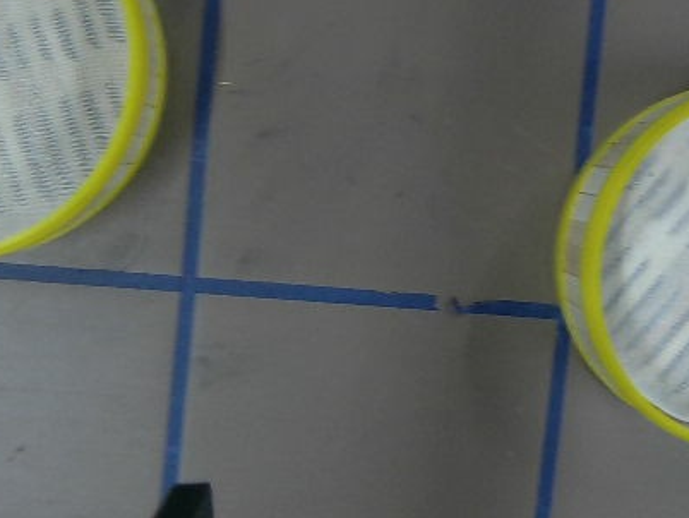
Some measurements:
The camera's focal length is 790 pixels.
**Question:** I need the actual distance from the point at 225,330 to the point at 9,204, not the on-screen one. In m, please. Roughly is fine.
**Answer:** Around 0.14 m, point to point.

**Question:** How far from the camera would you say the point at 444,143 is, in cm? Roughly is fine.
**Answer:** Roughly 49 cm from the viewpoint.

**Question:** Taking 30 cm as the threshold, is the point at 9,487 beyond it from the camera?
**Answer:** yes

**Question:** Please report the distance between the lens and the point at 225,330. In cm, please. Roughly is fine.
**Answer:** The camera is 50 cm from the point at 225,330.

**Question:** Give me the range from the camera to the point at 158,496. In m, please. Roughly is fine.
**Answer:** The depth is 0.51 m.

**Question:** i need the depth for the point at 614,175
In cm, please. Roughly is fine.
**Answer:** That's 43 cm.

